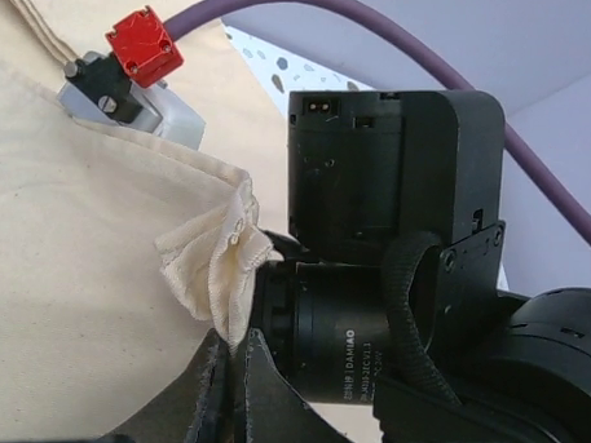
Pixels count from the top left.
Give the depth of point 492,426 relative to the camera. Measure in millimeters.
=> ~120 millimeters
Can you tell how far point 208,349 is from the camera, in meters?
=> ~0.121 meters
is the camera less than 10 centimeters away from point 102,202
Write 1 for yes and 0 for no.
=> 0
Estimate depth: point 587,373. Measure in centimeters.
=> ~12.5 centimeters
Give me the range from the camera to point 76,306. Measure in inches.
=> ~10.6 inches
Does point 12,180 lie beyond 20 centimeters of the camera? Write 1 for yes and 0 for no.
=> 1
